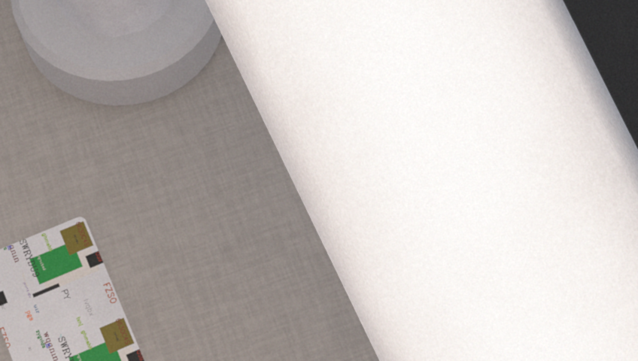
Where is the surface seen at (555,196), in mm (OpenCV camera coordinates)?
(39, 3, 231)

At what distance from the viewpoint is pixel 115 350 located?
0.638 meters

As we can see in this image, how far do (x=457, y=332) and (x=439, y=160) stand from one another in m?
0.029

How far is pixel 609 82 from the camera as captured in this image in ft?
4.777

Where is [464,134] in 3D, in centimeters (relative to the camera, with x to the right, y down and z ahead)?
(2.4, -0.7, 23.0)

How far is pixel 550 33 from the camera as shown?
0.240 metres

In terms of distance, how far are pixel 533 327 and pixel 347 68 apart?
0.171 feet

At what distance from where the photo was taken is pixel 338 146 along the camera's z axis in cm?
23.9

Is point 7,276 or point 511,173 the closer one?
point 511,173

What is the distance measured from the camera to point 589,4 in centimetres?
149.0

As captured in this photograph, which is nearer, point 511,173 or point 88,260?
point 511,173

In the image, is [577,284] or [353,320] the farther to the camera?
[353,320]

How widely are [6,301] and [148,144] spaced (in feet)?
0.329

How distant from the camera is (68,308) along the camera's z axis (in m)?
0.645

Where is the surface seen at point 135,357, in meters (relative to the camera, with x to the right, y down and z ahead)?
(-0.083, 0.080, 0.637)

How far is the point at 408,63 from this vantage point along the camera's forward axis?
0.232m

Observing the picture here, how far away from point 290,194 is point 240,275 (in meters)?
0.046

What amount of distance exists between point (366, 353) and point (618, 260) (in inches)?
16.25

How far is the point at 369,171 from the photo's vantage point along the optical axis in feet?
0.774

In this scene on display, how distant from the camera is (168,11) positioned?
0.665 m
